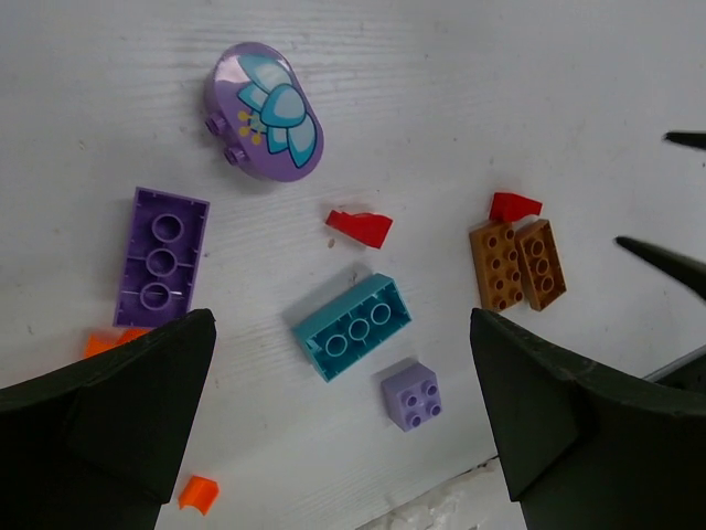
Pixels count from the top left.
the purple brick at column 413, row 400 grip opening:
3.7 centimeters
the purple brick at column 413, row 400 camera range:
28.0 centimeters
